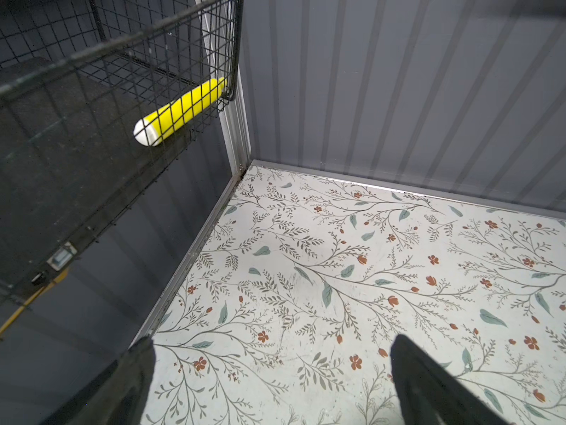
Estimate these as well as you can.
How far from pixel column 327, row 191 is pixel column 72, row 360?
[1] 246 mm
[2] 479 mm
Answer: 2
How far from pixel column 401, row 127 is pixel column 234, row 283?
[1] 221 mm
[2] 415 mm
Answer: 2
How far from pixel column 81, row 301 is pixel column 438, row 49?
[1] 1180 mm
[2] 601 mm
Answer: 2
